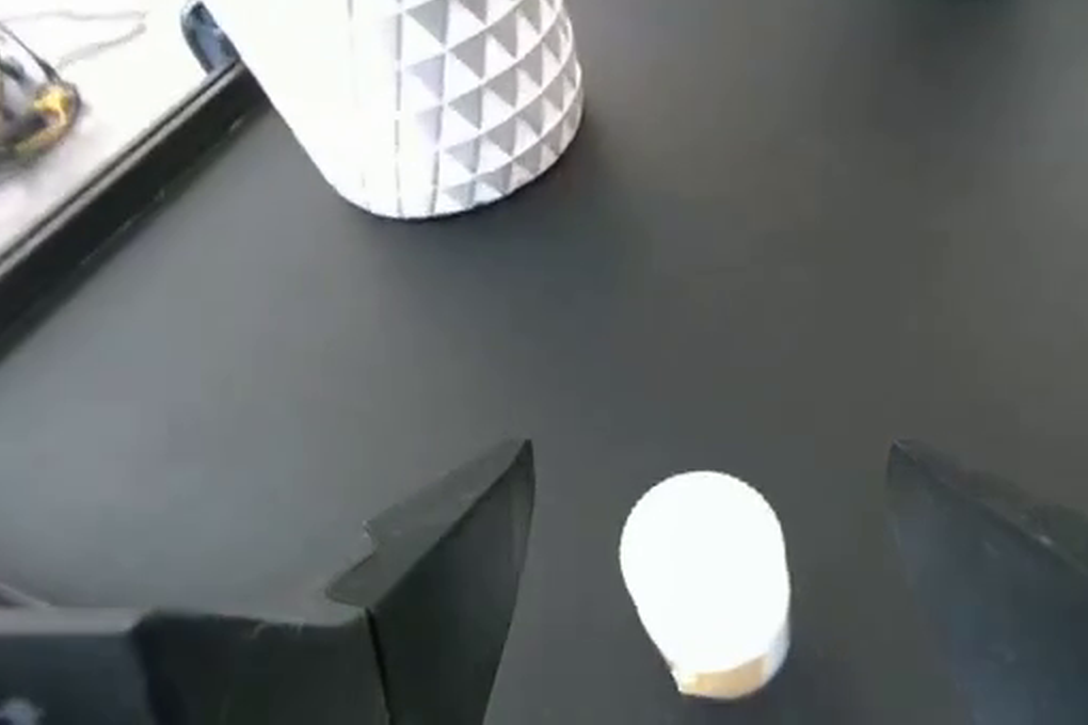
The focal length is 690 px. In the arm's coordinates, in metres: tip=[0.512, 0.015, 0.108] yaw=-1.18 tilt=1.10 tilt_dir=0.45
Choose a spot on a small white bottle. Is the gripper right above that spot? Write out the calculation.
Small white bottle: at (702, 576)
Going straight down, the gripper lands at: (722, 548)
Offset right in the image ≈ -0.004 m
Offset up in the image ≈ -0.004 m
Image right, in the arm's axes = (cos(yaw), sin(yaw)) = (cos(-1.18), sin(-1.18)) = (0.381, -0.925)
Image up, in the arm's axes = (-sin(yaw), cos(yaw)) = (0.925, 0.381)
Move = offset right * image right + offset up * image up = -0.004 * (0.381, -0.925) + (-0.004) * (0.925, 0.381) = (-0.005, 0.002) m
Goal = tip + move = (0.512, 0.015) + (-0.005, 0.002) = (0.507, 0.017) m
Distance to move = sqrt((-0.005)^2 + 0.002^2) = 0.005 m
Lined up (within 0.02 m)? 0.005 < 0.02, so yes
